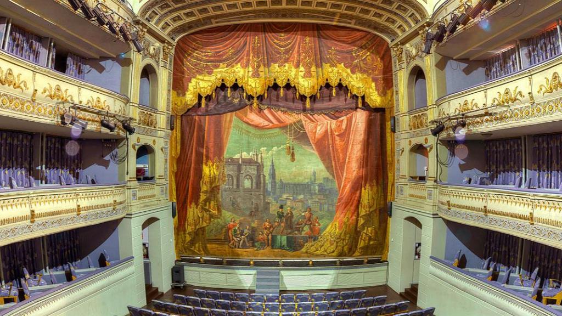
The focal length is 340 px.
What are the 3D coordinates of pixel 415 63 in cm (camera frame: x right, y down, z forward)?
(578, -405, 1448)

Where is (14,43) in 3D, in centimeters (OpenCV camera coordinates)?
(-828, -357, 1045)

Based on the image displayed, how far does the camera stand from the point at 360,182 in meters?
16.4

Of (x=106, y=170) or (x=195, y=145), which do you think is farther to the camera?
(x=195, y=145)

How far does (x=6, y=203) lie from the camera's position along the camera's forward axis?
8328 millimetres

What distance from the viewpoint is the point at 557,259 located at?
33.8 ft

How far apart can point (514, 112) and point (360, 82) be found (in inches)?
293

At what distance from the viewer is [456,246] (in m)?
13.0

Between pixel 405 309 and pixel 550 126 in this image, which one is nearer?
pixel 550 126

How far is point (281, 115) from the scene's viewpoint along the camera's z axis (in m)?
16.7

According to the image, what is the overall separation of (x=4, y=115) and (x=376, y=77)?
14242 mm

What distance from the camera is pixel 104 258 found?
13008 millimetres

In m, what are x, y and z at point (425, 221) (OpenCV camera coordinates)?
(5.76, 2.53, 13.39)

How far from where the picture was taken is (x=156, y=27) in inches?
572

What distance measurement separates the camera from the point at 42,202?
945 cm

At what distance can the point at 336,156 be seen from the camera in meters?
16.5

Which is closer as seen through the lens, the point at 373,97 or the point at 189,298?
the point at 189,298

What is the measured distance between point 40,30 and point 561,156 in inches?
672

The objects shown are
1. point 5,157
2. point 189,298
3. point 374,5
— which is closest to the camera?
point 5,157

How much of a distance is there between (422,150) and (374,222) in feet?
13.6

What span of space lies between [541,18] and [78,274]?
1749 centimetres

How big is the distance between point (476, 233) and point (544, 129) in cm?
491

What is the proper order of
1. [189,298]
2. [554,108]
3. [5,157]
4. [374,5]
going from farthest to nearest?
[374,5]
[189,298]
[5,157]
[554,108]
